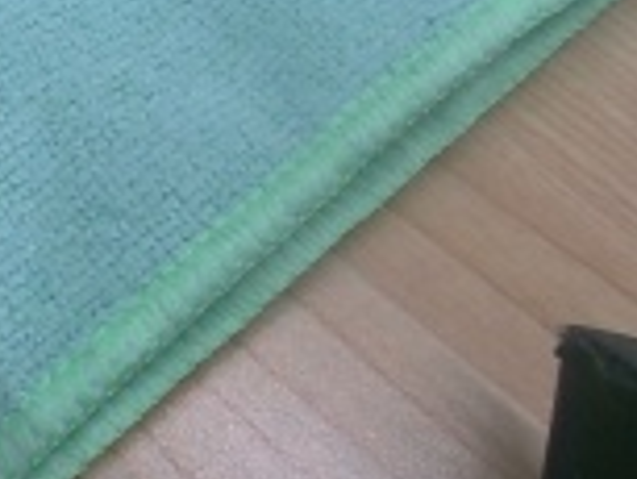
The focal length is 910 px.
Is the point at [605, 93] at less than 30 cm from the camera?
Yes.
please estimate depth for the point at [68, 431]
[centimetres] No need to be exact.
10
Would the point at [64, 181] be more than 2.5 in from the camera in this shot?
Yes.
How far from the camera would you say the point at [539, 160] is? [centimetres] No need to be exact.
13
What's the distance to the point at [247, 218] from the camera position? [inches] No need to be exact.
4
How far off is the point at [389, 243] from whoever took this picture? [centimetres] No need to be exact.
12
